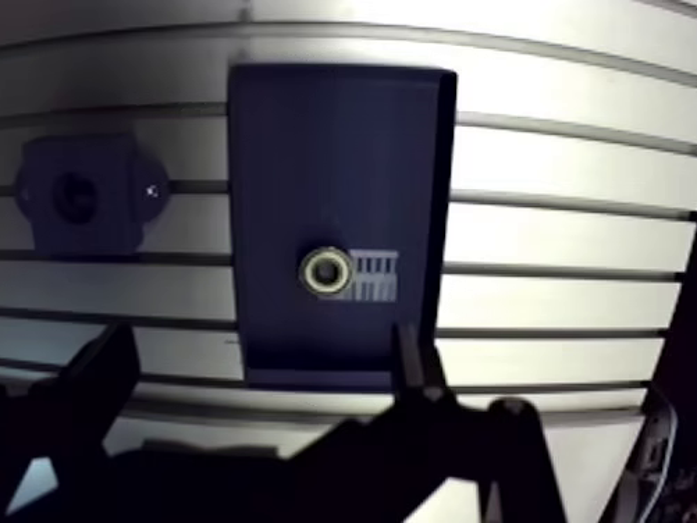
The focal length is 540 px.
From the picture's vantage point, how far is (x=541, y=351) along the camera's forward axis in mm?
378

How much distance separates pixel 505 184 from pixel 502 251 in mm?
46

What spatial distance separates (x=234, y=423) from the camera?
15.40 inches

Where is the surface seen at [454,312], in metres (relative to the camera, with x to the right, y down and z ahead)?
(0.073, 0.035, 0.365)

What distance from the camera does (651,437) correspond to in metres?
0.402

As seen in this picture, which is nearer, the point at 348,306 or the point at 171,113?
the point at 171,113

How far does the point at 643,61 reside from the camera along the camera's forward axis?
29.8cm

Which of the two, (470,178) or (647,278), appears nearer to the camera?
(470,178)

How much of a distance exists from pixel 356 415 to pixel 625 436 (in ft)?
0.770

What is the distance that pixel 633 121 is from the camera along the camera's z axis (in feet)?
1.026

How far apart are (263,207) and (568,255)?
0.683 ft

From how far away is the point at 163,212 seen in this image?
335mm

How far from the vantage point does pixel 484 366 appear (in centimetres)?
38.1

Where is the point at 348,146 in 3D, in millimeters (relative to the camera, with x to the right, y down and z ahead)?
(0, -69, 315)

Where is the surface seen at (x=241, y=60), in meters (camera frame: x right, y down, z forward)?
(-0.064, -0.121, 0.300)

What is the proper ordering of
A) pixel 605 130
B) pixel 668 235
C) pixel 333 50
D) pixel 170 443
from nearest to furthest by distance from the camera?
pixel 333 50 < pixel 605 130 < pixel 668 235 < pixel 170 443

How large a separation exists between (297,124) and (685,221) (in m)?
0.288

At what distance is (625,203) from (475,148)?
122mm

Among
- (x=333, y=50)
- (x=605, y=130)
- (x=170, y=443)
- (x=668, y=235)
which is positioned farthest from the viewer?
(x=170, y=443)

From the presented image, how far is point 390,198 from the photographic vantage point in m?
0.327

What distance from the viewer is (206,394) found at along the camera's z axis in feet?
1.284

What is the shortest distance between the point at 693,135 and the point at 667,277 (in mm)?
113

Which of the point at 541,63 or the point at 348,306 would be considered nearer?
the point at 541,63
